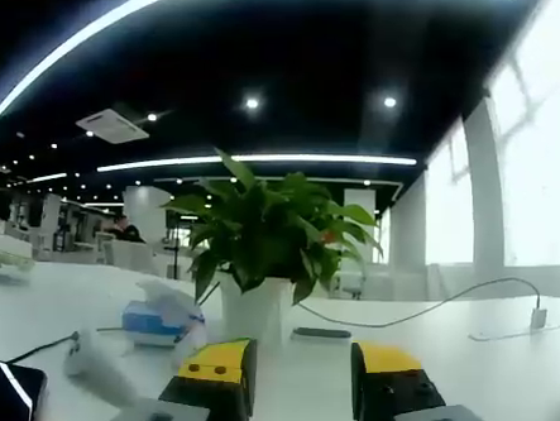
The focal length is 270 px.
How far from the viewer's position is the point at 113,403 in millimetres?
165

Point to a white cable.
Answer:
[415, 316]

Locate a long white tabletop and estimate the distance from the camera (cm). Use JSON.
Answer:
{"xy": [300, 374], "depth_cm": 31.1}

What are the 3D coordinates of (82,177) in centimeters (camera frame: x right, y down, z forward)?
(-496.2, -90.7, 532.1)

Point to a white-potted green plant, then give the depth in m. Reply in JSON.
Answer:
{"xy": [262, 248], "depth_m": 0.381}

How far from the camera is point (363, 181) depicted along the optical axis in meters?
5.265

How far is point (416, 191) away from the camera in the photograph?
15.013 ft

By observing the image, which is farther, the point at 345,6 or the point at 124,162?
the point at 124,162

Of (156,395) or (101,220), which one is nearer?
(156,395)

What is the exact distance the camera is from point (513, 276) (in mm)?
1490

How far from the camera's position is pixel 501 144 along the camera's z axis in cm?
178.5

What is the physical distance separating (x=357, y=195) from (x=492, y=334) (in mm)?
5324

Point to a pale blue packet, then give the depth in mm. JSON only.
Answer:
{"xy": [157, 321], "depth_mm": 339}

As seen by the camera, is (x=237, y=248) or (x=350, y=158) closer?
(x=237, y=248)

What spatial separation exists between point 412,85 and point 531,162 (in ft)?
5.397

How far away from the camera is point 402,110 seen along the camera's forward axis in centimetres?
300.9

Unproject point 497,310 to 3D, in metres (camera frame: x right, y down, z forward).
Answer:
(0.733, 0.331, 0.636)

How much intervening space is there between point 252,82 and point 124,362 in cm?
319.1

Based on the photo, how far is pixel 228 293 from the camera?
1.431 ft

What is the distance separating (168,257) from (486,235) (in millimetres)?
4250

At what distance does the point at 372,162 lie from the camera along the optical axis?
4.471 meters
